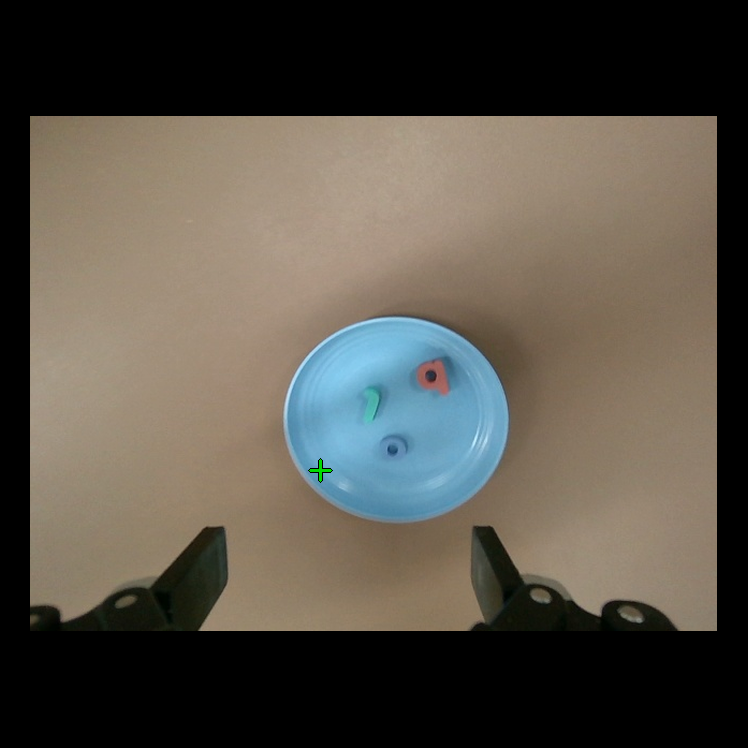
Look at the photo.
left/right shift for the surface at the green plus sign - Left 0.044 meters
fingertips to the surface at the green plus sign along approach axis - 0.226 meters
